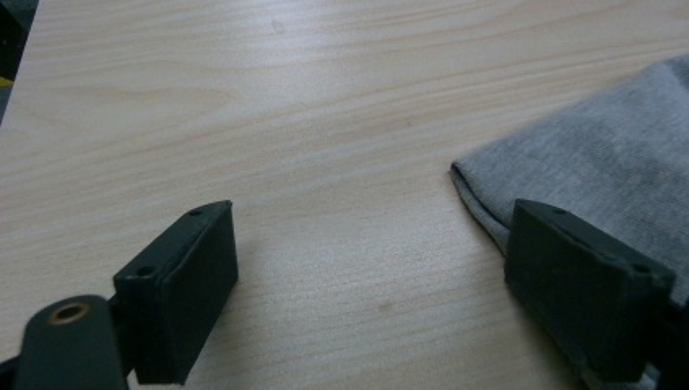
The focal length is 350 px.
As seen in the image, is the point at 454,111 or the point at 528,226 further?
the point at 454,111

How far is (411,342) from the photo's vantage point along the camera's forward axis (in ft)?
0.311

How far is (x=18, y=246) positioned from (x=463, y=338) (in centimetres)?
13.4

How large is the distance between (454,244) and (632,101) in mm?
80

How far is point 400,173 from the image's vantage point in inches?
4.72

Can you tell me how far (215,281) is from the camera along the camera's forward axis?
7.8 centimetres

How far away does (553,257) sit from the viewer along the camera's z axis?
0.074 meters

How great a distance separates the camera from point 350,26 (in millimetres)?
156

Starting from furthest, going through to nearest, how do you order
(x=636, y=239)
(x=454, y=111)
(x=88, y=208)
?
1. (x=454, y=111)
2. (x=88, y=208)
3. (x=636, y=239)

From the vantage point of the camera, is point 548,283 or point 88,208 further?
point 88,208

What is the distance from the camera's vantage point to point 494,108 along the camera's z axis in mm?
134

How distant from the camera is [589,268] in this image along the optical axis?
2.58 inches

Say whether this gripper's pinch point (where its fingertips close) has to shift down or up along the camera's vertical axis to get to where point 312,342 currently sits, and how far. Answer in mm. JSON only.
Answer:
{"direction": "down", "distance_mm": 32}

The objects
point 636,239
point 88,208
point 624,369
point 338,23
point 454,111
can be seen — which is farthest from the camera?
point 338,23

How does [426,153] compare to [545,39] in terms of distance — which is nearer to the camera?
[426,153]

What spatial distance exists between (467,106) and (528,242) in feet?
0.229

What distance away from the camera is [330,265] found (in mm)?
104

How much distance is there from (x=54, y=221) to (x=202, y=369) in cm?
6.9

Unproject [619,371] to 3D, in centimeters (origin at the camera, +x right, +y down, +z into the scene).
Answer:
(5.0, 3.2, 6.4)

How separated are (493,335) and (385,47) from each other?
117 millimetres

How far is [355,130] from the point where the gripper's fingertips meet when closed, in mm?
35

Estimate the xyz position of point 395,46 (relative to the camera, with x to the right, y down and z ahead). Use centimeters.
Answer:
(2.2, -6.4, 15.0)

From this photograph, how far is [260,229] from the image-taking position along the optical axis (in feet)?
0.357

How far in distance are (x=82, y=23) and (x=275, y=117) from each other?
109 millimetres

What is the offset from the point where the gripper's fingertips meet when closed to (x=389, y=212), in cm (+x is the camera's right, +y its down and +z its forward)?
(0.5, -0.2, -0.1)

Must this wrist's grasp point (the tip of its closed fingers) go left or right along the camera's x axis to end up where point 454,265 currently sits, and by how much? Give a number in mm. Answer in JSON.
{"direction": "right", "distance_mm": 23}

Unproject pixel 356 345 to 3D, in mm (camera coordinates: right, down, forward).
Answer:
(3, 40, 94)
